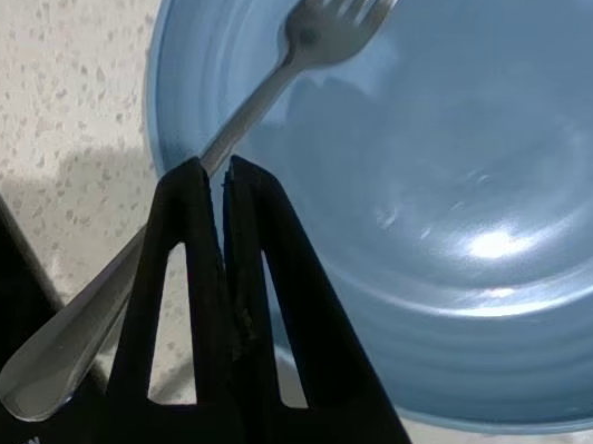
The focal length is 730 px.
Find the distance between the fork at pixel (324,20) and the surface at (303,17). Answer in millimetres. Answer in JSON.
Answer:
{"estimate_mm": 7}
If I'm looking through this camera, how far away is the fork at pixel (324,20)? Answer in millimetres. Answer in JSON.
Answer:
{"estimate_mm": 232}
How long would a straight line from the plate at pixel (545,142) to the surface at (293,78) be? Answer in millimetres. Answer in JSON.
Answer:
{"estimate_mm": 77}
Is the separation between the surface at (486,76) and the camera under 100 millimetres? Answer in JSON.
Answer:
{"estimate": false}
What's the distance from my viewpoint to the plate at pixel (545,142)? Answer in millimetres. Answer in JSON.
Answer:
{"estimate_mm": 236}
